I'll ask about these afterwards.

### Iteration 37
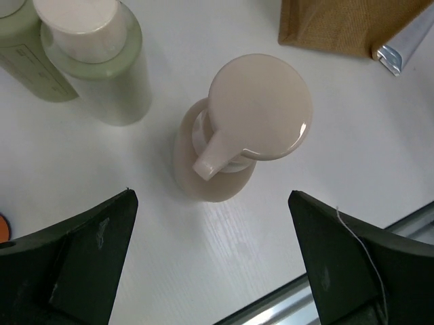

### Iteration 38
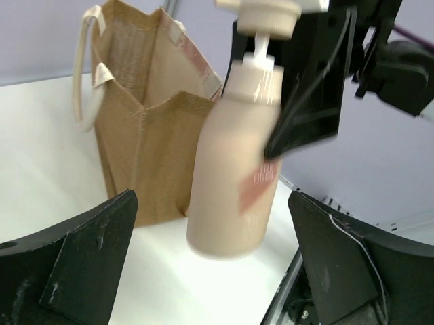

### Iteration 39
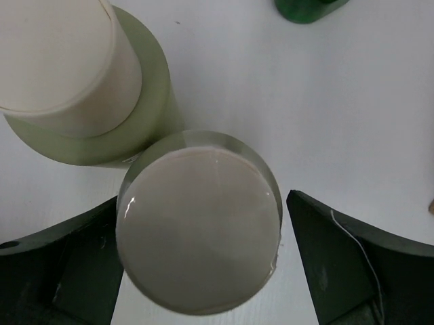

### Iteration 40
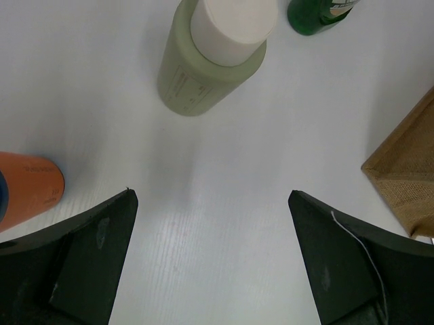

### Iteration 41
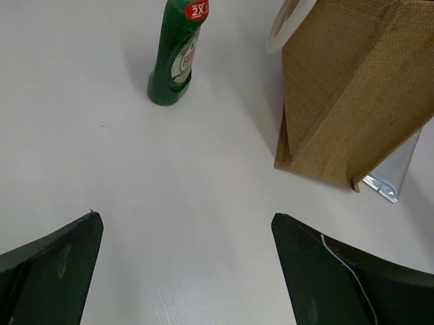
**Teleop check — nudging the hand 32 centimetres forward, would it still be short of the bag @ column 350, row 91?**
no

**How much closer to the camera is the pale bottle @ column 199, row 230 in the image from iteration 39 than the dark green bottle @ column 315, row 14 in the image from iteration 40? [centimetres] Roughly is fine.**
23 centimetres

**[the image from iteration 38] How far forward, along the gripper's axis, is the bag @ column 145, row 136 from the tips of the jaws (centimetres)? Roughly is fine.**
about 15 centimetres

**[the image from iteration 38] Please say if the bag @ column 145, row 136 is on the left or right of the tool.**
left

